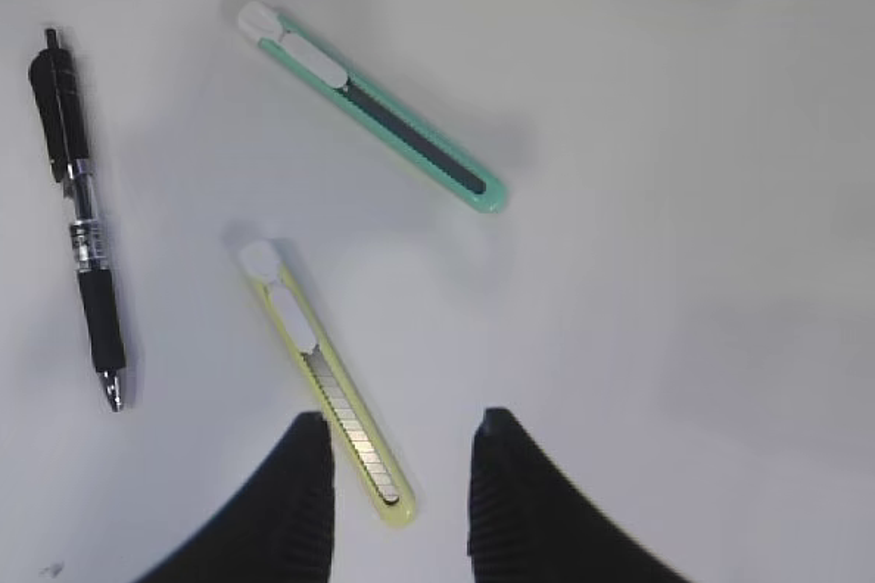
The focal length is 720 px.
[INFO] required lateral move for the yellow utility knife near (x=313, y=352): left
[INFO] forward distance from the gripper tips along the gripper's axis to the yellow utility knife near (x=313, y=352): 5.8 inches
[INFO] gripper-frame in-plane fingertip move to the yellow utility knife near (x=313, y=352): left by 1.2 inches, then down by 2.8 inches
